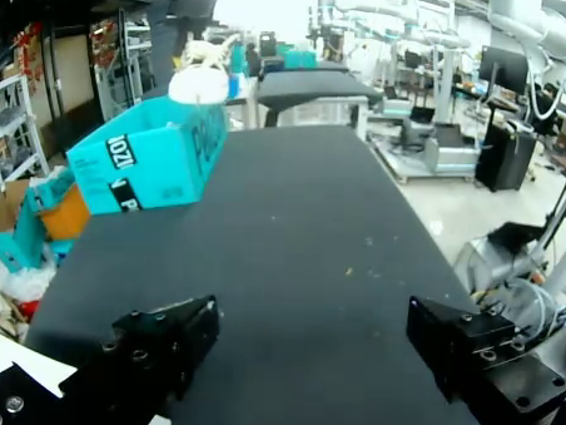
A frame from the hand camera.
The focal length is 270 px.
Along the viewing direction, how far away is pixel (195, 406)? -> 8.1 inches
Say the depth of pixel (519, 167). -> 60.1 inches
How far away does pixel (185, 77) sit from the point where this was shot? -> 13.5 inches
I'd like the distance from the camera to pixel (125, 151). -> 16.5 inches
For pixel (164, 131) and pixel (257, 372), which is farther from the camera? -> pixel (164, 131)
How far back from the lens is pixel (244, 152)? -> 26.7 inches
